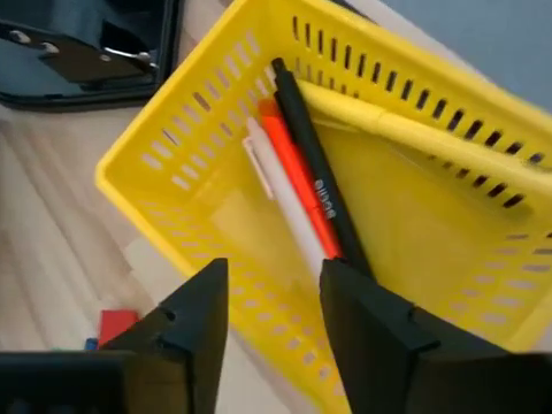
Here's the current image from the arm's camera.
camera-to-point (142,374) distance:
4 centimetres
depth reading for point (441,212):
17 centimetres
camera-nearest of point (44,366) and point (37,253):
point (44,366)
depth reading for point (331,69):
17 centimetres
